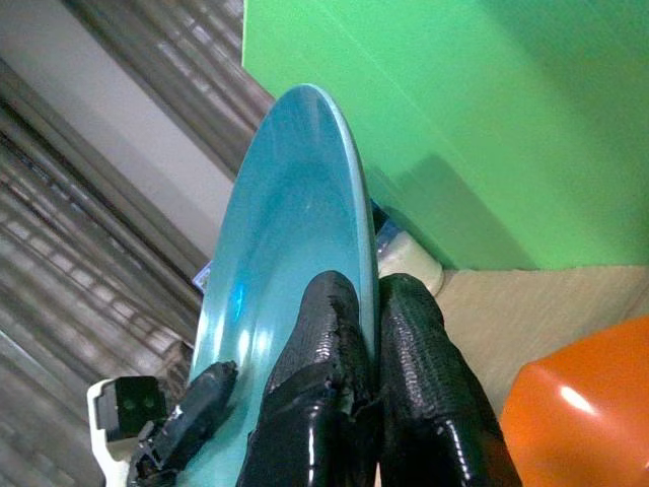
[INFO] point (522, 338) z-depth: 16.2 inches.
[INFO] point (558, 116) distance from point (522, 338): 8.7 inches.
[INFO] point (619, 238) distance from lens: 13.7 inches.
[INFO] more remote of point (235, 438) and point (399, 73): Point (399, 73).
